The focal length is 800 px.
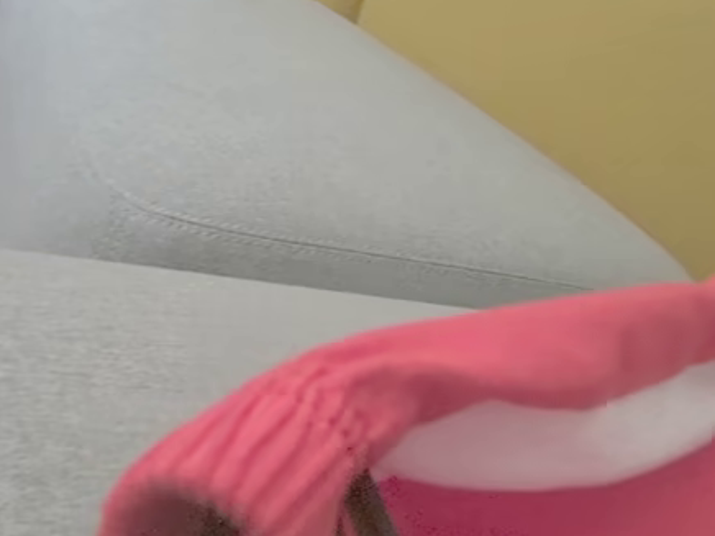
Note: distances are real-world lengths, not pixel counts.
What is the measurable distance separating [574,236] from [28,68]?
523mm

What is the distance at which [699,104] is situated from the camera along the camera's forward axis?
829mm

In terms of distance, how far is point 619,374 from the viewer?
14.3 centimetres

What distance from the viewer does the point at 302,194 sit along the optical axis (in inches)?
21.44

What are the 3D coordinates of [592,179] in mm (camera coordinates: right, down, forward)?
(259, -94, 933)

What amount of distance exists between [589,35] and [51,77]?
0.615 meters

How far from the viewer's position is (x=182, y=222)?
19.48 inches

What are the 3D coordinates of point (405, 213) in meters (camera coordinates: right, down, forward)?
(0.033, -0.036, 0.578)

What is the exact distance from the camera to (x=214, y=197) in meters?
0.511

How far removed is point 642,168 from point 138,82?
20.52 inches

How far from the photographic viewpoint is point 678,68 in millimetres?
866

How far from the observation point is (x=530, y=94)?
106.6cm

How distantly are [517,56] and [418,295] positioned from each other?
63.7 centimetres

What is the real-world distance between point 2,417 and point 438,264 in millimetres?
405

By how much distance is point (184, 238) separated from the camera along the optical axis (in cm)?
49.3

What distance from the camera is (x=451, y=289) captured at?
57.4 centimetres

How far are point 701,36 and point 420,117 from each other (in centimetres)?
28.8

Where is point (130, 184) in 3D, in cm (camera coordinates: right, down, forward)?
(-14.2, -5.2, 50.7)
